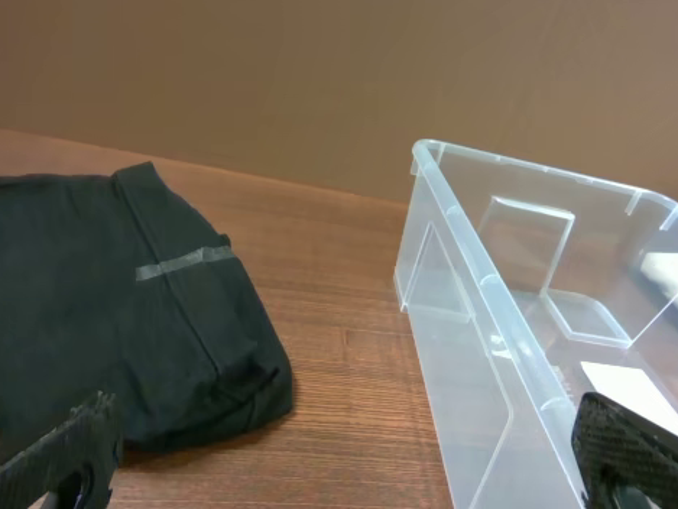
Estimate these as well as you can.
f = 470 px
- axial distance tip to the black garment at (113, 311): 169 mm.
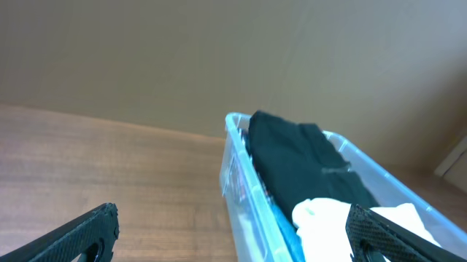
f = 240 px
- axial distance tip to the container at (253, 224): 130 mm.
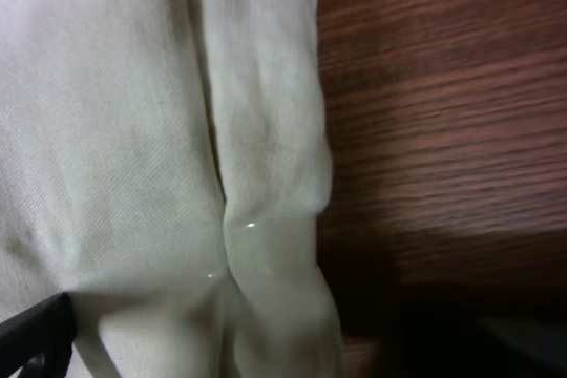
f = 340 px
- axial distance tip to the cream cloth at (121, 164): 28 mm.
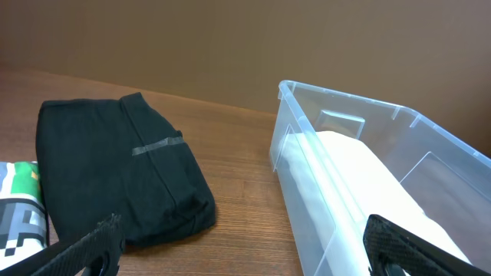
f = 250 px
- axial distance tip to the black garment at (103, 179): 155 mm.
